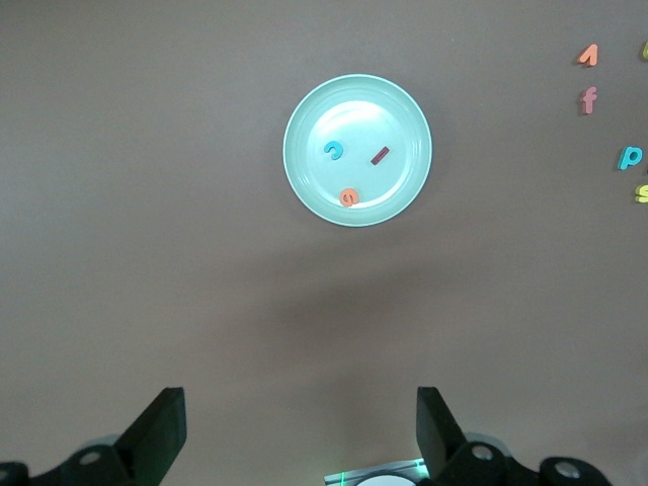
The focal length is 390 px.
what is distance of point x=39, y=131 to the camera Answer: Approximately 21 inches
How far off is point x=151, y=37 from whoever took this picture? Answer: Approximately 20 inches
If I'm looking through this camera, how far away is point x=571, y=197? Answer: Approximately 22 inches
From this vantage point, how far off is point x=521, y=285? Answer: Approximately 23 inches
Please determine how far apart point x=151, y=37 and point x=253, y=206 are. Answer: Approximately 10 inches
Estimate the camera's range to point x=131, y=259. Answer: Approximately 23 inches
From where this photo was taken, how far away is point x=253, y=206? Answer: Approximately 22 inches
